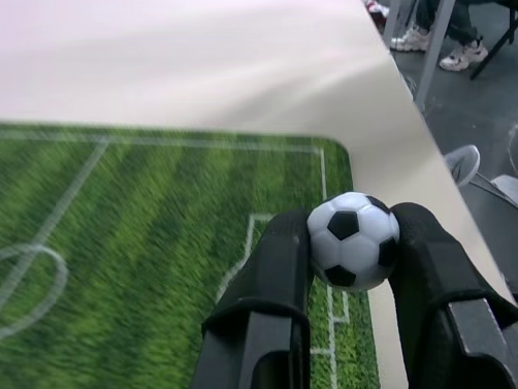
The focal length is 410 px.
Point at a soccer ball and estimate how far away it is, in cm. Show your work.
Pixel: (353, 228)
Edges: (353, 192), (353, 290)
Span in the image = 290 - 192 = 98 px
Physical span ≈ 2.2 cm
Distance = focal length × physical span / span in the image = 410 × 2.2 / 98 = 9.2 cm
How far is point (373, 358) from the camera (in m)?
0.131
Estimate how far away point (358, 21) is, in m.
0.375
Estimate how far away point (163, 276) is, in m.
0.151
